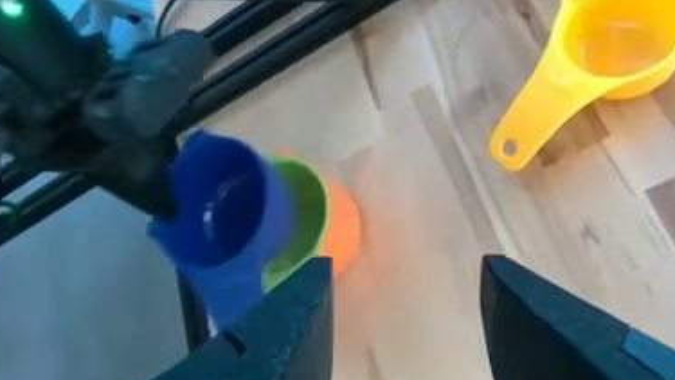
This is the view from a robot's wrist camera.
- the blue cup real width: 78 mm
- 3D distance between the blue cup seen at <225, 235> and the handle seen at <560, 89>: 215 mm
